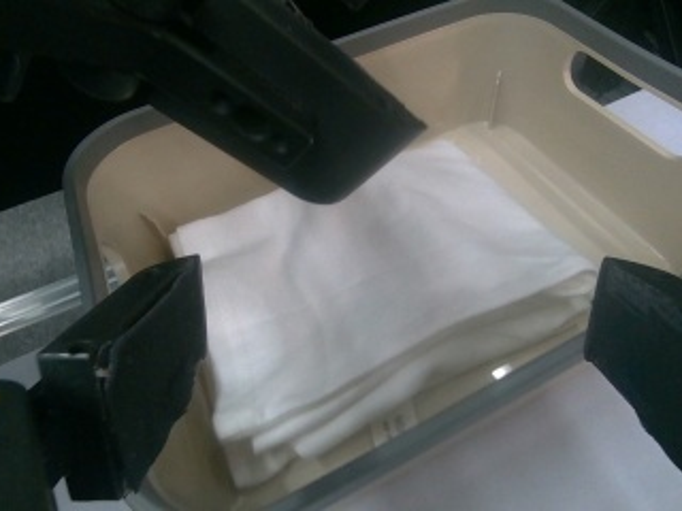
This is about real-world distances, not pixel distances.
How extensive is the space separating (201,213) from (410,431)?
0.598 ft

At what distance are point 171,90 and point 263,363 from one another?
0.16 m

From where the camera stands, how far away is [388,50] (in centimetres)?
25.8

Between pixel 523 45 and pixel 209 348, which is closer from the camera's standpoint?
pixel 209 348

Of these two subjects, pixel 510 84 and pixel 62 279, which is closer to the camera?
pixel 510 84

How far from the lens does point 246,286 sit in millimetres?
227

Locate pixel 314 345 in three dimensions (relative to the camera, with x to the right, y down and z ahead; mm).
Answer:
(-11, 39, 202)

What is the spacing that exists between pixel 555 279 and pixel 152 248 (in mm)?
196

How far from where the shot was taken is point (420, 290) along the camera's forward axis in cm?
20.0

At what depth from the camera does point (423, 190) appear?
237 millimetres

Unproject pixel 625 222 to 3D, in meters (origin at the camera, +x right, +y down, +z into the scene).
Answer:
(0.160, -0.019, 0.255)

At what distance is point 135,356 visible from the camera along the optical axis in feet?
0.22

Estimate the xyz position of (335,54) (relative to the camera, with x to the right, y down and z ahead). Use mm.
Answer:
(-1, -29, 68)

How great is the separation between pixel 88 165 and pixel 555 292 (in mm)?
211

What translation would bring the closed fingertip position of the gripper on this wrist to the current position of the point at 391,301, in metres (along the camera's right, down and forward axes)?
(0.011, 0.014, 0.090)

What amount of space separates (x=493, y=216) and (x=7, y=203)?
3.564ft

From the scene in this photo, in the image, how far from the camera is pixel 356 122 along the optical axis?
70mm

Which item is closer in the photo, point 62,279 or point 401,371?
point 401,371

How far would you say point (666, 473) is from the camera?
7.36 inches

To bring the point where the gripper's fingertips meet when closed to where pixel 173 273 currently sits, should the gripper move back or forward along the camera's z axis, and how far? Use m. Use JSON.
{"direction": "back", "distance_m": 0.029}

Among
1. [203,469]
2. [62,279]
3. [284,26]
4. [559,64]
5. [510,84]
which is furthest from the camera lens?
[62,279]

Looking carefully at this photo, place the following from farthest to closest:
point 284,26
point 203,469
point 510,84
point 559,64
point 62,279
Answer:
point 62,279
point 510,84
point 559,64
point 203,469
point 284,26

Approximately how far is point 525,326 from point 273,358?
0.361 feet

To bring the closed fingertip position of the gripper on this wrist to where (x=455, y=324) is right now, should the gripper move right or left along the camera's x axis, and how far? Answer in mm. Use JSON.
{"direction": "right", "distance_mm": 35}

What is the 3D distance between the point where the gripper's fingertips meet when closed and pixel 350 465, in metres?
0.05

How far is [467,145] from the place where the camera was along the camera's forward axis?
31.3 centimetres

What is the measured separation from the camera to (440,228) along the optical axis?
0.22 meters
